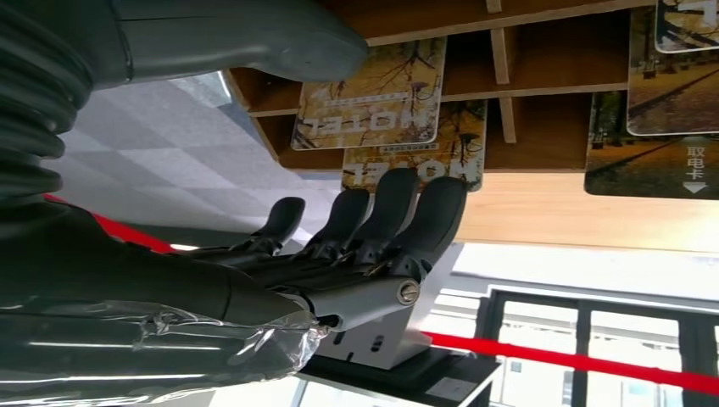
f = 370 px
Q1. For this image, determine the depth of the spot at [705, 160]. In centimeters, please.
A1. 12.2 cm.

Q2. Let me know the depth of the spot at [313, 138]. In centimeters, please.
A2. 15.0 cm.

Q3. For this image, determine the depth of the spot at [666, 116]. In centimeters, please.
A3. 11.2 cm.

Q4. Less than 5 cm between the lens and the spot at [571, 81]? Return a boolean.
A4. False

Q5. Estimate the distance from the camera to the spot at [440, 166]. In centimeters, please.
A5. 15.0 cm.

